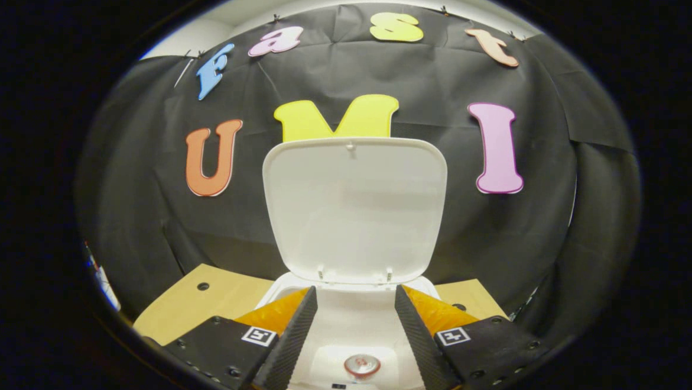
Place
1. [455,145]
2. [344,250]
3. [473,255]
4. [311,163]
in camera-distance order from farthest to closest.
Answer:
[473,255] > [455,145] > [344,250] > [311,163]

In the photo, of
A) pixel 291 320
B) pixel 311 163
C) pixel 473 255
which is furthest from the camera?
pixel 473 255

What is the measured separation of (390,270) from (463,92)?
0.555 m

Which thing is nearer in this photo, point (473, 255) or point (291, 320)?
point (291, 320)

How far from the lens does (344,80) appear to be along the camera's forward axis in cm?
44.8

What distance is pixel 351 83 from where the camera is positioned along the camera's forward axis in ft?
1.463

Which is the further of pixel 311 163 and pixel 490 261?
pixel 490 261

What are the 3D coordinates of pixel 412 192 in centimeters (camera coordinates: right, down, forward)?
(6.4, -0.4, 17.5)

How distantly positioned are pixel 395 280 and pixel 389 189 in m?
0.130

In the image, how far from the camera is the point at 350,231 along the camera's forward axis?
0.196 metres

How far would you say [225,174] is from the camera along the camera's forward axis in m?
0.536

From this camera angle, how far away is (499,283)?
45.0cm

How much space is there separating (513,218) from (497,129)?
1.012 ft

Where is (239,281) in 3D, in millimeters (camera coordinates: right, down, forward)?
(-413, 357, 560)

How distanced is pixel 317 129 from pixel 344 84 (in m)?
0.170

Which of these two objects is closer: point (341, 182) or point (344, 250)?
point (341, 182)

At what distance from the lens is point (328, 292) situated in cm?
20.2

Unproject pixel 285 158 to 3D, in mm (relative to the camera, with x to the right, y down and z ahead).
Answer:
(-60, -41, 178)

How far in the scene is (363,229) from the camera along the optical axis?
0.193 meters

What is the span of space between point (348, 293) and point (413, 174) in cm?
17.0

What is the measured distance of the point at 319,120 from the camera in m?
0.469

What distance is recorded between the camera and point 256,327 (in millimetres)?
65

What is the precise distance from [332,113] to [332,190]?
14.59 inches
